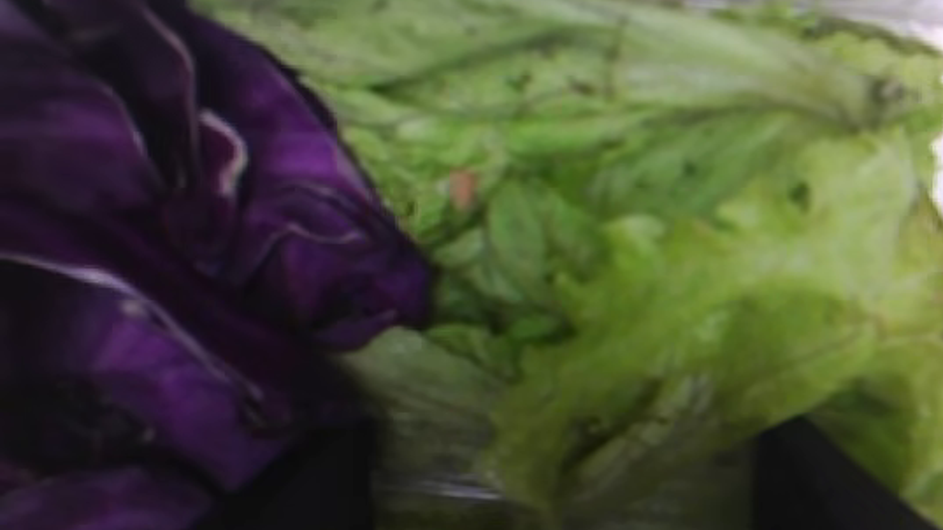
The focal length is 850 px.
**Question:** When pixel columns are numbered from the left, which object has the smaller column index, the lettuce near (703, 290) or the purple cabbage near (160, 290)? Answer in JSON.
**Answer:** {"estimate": "the purple cabbage"}

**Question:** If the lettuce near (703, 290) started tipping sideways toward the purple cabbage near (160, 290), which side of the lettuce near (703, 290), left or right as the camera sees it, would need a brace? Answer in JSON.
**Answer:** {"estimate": "left"}

